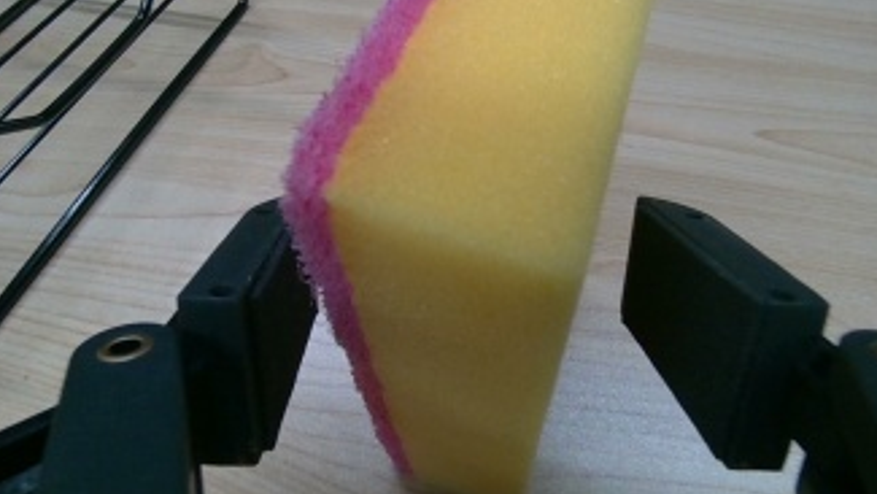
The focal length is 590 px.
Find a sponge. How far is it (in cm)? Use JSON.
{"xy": [446, 179], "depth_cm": 5.2}
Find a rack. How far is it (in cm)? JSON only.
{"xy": [44, 1], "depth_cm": 27.5}
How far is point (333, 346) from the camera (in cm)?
16.3
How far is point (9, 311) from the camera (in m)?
0.17
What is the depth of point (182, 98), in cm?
22.8
